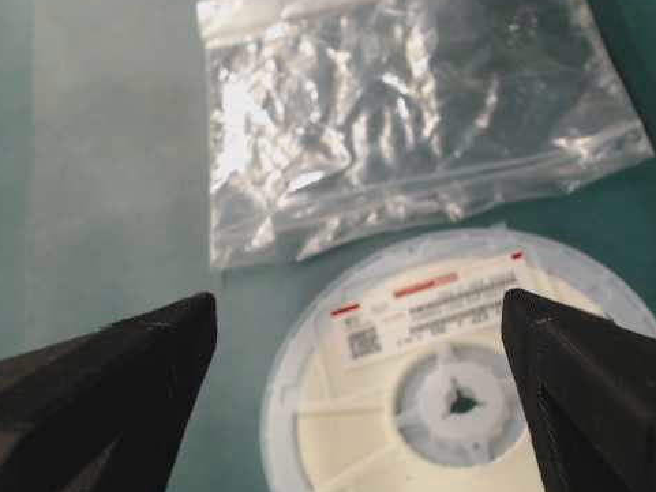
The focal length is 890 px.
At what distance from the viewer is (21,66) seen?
59.5 centimetres

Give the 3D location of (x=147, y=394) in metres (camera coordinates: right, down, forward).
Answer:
(-0.026, 0.021, 0.128)

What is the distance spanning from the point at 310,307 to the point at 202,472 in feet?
0.300

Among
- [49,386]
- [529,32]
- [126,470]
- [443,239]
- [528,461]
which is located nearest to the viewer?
[49,386]

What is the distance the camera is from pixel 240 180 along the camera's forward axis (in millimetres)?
490

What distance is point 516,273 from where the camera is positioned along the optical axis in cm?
41.1

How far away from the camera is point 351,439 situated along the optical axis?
1.257 ft

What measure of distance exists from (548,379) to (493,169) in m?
0.335

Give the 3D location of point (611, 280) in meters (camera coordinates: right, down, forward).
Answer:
(0.128, 0.015, 0.397)

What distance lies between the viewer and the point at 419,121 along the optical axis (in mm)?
477

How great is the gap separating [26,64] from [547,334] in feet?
1.774

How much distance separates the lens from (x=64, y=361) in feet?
0.377

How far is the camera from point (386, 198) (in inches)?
17.98

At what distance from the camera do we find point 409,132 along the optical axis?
1.559ft

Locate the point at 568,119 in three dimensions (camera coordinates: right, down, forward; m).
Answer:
(0.123, -0.065, 0.454)

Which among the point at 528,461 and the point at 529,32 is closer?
the point at 528,461

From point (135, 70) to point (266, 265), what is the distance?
186 mm

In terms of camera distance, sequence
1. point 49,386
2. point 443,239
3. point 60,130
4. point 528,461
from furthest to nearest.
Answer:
point 60,130
point 443,239
point 528,461
point 49,386

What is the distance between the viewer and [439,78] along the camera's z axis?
489 mm

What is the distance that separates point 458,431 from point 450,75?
208 mm

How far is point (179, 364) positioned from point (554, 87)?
14.64 inches

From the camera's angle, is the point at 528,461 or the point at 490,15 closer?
the point at 528,461

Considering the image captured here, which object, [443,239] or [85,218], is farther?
[85,218]
